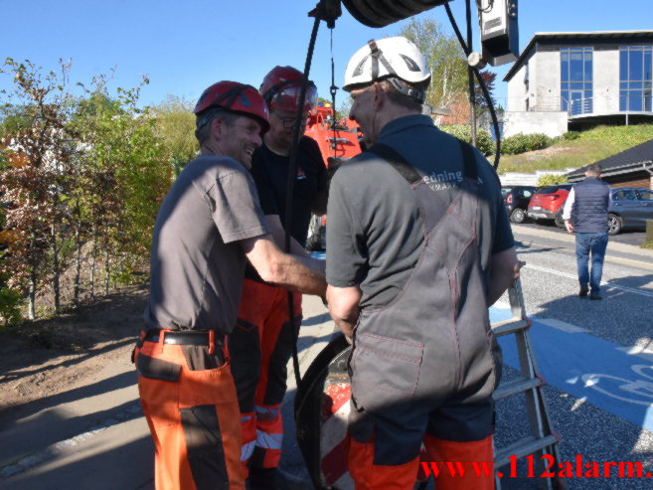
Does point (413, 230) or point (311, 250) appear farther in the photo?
point (311, 250)

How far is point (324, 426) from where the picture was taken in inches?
89.5

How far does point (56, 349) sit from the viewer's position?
5.06 meters

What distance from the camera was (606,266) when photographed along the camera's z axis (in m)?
11.6

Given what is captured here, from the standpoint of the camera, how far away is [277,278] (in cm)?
202

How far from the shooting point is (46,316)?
5.92 meters

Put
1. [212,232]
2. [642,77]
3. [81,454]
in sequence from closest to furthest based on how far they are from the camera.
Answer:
1. [212,232]
2. [81,454]
3. [642,77]

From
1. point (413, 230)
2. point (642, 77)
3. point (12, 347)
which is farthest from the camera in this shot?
point (642, 77)

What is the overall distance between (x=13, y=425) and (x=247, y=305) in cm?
213

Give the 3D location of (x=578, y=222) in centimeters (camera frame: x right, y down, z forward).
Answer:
(404, -37, 838)

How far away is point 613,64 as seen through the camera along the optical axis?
48.9 m

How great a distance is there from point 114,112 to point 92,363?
13.2 feet

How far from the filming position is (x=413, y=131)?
180 cm

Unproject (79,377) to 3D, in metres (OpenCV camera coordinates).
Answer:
(-2.09, 1.12, 4.50)

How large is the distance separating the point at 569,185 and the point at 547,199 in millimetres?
1438

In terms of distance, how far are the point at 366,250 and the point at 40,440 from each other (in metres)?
2.80

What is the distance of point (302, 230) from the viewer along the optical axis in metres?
3.13

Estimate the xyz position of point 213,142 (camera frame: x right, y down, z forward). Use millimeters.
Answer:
(-487, -440, 2280)

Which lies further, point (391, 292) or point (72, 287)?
point (72, 287)

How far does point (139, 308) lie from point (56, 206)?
5.29ft

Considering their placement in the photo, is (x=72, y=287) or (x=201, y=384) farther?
(x=72, y=287)

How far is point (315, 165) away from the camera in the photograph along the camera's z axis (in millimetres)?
3216

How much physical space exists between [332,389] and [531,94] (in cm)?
5484
